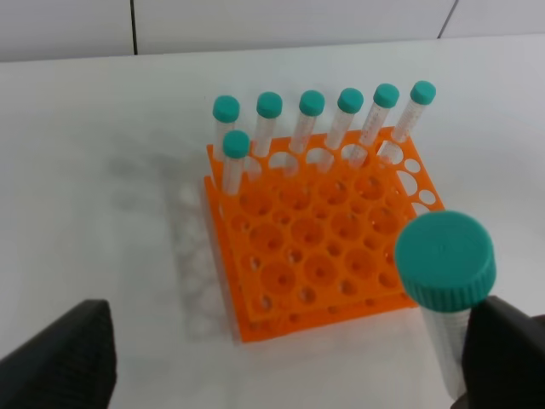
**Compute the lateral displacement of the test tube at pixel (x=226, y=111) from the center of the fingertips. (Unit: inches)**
1.7 inches left

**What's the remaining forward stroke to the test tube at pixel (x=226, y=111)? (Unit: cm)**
31.0 centimetres

